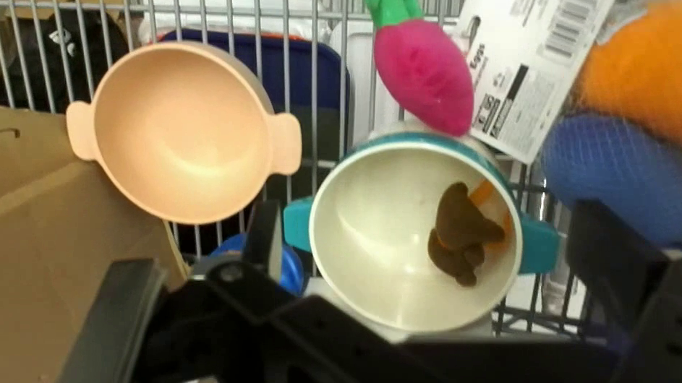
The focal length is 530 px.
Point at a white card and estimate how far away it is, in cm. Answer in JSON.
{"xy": [536, 6], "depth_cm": 28.5}
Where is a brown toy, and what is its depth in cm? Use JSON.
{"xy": [466, 230], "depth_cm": 32.9}
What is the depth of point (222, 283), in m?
0.111
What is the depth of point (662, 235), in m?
0.274
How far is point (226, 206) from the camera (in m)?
0.356
